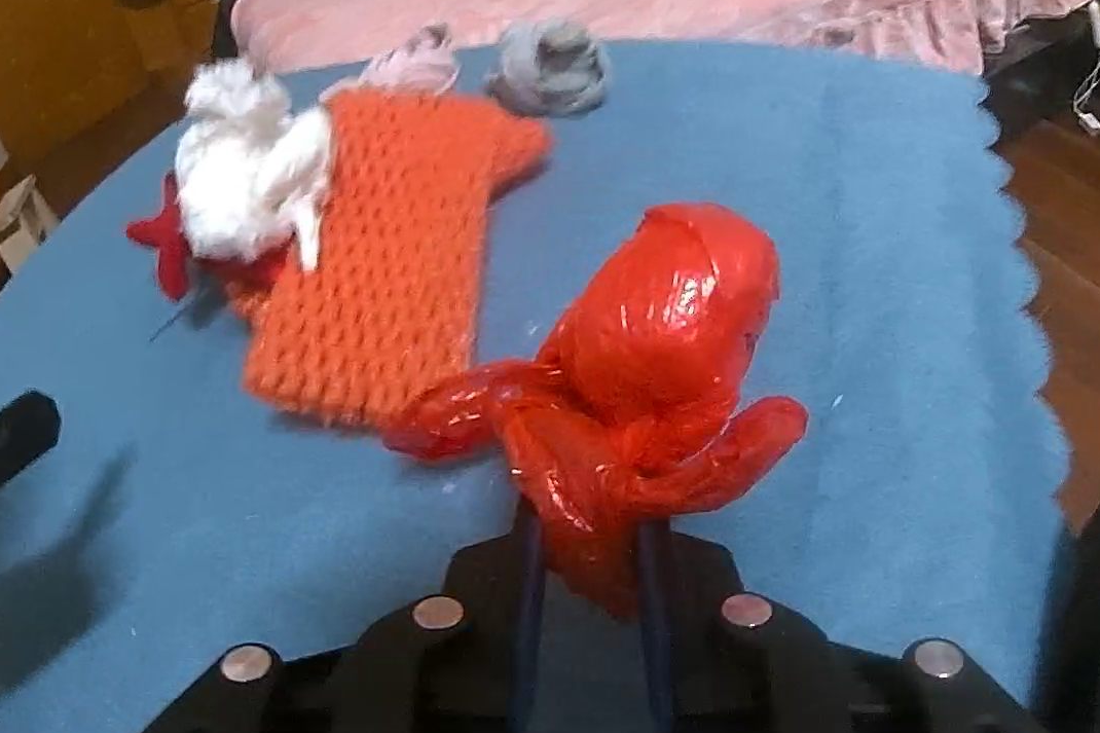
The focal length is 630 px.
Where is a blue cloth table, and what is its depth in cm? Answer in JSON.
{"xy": [795, 123], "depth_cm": 26.3}
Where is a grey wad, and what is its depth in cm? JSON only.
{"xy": [553, 67], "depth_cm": 27.9}
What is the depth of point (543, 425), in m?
0.112
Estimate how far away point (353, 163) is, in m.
0.200
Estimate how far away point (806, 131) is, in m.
0.257
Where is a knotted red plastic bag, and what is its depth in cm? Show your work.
Position in the image: (661, 339)
Edges: (528, 503), (773, 245)
Apparent span = √((773 − 528)² + (503 − 245)²) = 356 px
Actual span ≈ 6.3 cm
Depth = focal length × actual span ÷ apparent span = 630 × 6.3 ÷ 356 = 11.1 cm
